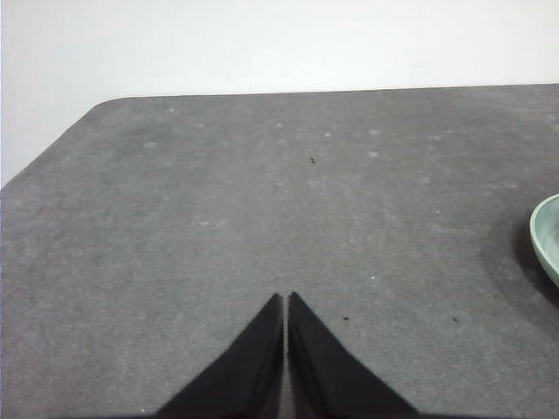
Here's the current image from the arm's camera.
Q1. What's the camera depth reading for the surface at (25, 82)?
A) 333 mm
B) 668 mm
A1. B

Q2. How far does the camera sit from the surface at (494, 141)?
A) 1393 mm
B) 506 mm
C) 840 mm
D) 305 mm
A2. B

Q3. Which of the two, the surface at (63, 334) or the surface at (487, 114), is further from the camera?
A) the surface at (63, 334)
B) the surface at (487, 114)
A3. B

Q4. Roughly how far is the surface at (25, 82) from the surface at (63, 334) in the actual scene?
A) 1096 mm
B) 580 mm
A4. B

